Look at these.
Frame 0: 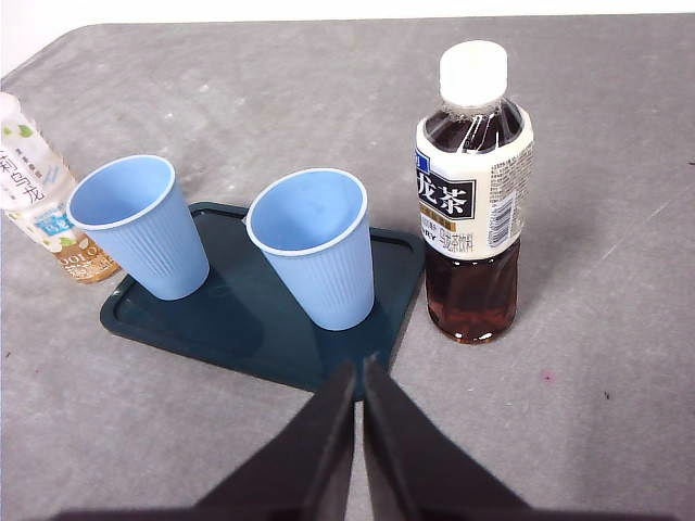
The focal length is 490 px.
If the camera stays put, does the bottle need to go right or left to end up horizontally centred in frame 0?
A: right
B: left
B
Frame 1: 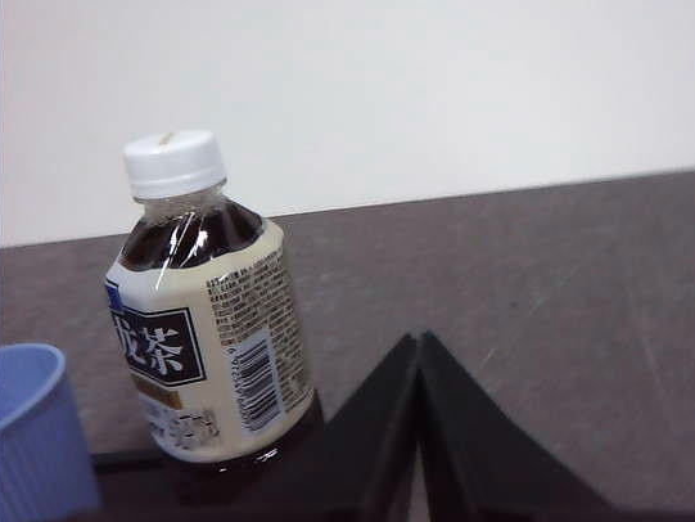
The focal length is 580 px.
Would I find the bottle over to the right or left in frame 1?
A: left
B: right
A
